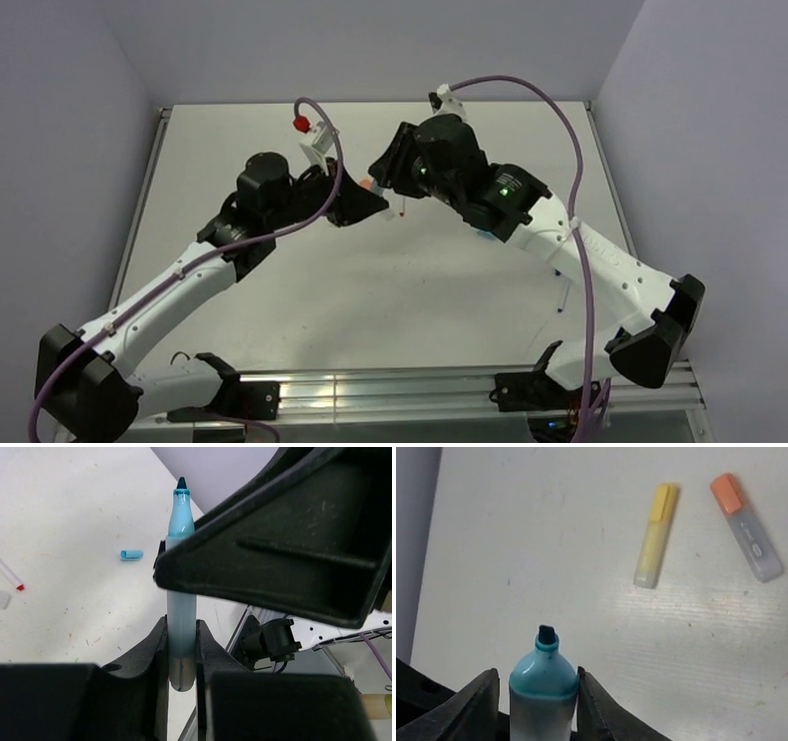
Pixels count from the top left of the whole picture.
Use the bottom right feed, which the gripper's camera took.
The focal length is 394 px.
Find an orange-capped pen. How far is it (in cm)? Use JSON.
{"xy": [746, 542], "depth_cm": 38.2}
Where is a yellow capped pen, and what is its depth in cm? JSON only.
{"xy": [656, 535], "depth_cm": 44.3}
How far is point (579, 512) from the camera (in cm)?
52.0
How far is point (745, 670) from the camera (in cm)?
38.5
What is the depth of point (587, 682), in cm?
12.9
